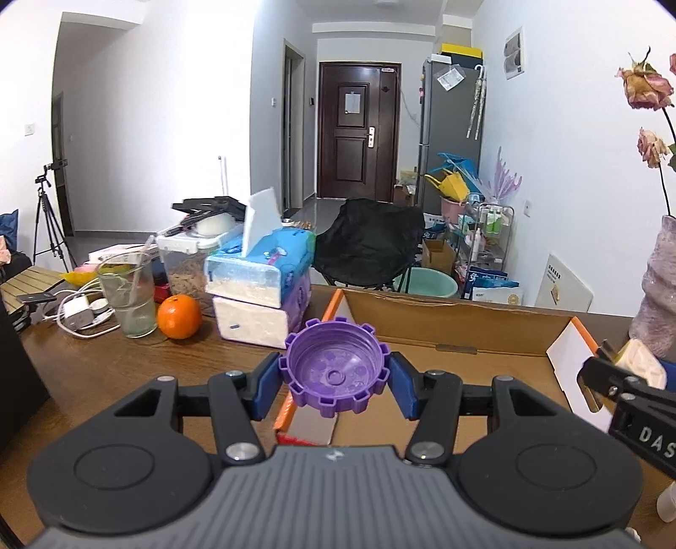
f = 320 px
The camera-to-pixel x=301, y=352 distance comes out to 0.5 feet.
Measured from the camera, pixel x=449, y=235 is 7.8 feet away.
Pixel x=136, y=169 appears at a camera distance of 8.6 feet.
